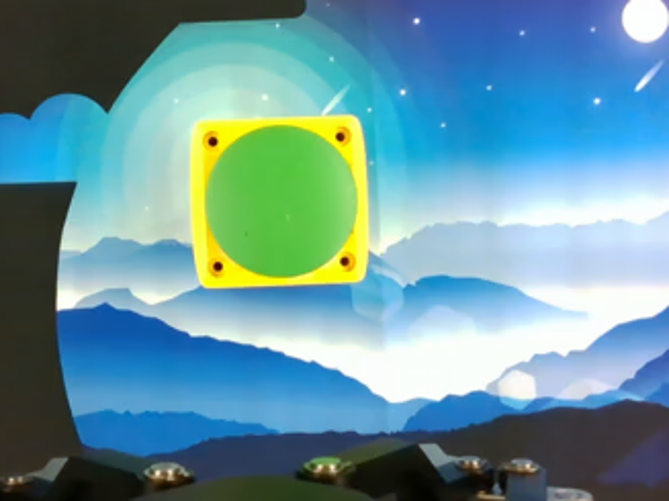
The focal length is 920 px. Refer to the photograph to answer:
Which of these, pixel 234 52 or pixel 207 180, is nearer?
pixel 207 180

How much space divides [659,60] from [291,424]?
0.248 metres

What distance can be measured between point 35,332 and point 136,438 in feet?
0.230

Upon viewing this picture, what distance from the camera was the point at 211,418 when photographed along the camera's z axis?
0.444 metres

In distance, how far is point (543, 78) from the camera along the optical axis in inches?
17.76

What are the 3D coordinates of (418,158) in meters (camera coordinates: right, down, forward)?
(0.040, -0.044, 0.447)

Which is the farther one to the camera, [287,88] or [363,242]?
[287,88]

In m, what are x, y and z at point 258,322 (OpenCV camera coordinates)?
(-0.036, 0.034, 0.444)

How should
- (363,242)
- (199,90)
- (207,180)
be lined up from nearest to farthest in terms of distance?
1. (207,180)
2. (363,242)
3. (199,90)

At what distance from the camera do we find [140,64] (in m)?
0.431

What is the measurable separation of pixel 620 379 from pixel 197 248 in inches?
8.70

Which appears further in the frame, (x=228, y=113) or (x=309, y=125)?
(x=228, y=113)

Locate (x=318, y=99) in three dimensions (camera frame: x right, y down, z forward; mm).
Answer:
(-8, -72, 441)

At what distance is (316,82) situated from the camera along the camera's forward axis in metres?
0.440

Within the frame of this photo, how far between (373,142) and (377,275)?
0.210 feet

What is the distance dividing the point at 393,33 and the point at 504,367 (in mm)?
169

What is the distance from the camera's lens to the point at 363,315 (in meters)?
0.449

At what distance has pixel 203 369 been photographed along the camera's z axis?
44.2cm

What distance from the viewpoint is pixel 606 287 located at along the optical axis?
46.0 centimetres

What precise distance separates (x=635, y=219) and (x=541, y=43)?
96mm

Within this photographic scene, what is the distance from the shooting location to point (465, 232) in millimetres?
451

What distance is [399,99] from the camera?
445 mm

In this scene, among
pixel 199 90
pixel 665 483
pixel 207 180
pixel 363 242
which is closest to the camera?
pixel 207 180
